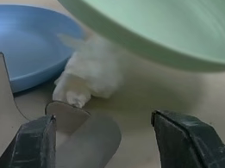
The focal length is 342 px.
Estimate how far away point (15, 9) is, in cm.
43.3
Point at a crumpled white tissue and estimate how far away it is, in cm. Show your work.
Location: (90, 70)
Endpoints: (68, 63), (119, 87)
Apparent size = sqrt((119 - 68)**2 + (87 - 63)**2) = 56 px
Physical size ~ 4.6 cm
Depth = focal length * physical size / apparent size = 342 * 4.6 / 56 = 28.1 cm
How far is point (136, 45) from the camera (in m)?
0.205
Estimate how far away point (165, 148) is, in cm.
9.0
